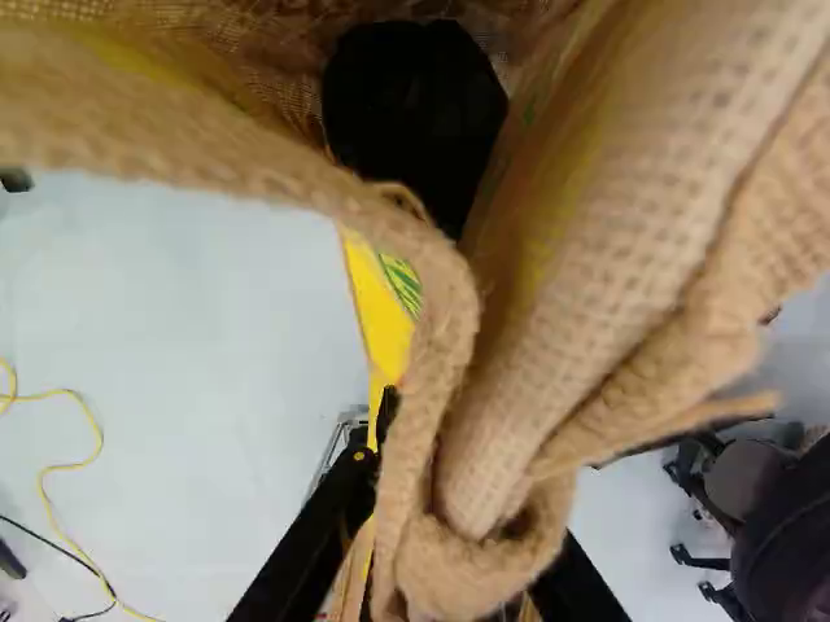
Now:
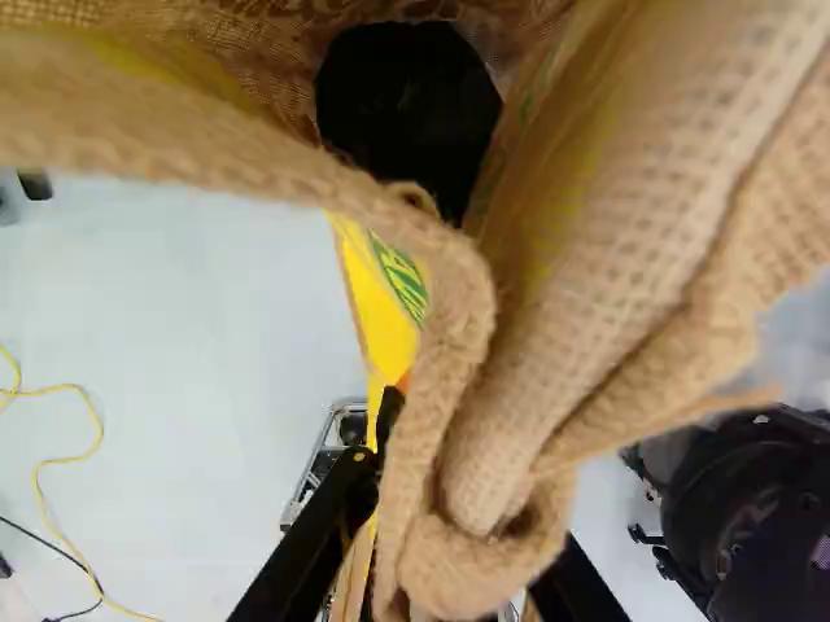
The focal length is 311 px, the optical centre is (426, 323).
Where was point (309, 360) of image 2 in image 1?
[314, 365]
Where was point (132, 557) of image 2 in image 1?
[142, 563]
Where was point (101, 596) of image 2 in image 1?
[114, 599]
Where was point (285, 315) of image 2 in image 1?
[286, 315]
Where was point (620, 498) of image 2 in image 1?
[664, 517]
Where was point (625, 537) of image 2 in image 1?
[667, 558]
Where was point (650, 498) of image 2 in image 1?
[697, 516]
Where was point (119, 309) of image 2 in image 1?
[109, 309]
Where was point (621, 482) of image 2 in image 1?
[666, 500]
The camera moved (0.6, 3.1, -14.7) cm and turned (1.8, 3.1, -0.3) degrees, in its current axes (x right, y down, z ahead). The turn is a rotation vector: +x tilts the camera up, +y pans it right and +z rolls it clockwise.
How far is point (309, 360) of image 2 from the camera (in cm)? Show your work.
In image 1: (314, 365)
Lens distortion: small
Corrected for the turn = (314, 365) rotated by (-1.8, -3.1, 0.3) degrees = (294, 375)
Parallax in x = 294 - 309 = -15 px
Pixels from centre = 294 - 426 = -132 px
Depth = (focal length · move right - pixels from centre · move ahead) / parallax = (311 · 0.6 - (-132) · (-14.7)) / (-15) = (186.6 - 1940.4) / (-15) = -1753.8 / (-15) = 116.9 cm
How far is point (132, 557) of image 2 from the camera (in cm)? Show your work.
In image 1: (142, 563)
Lens distortion: too large to triangulate
Estimated depth ≈ 142.1 cm
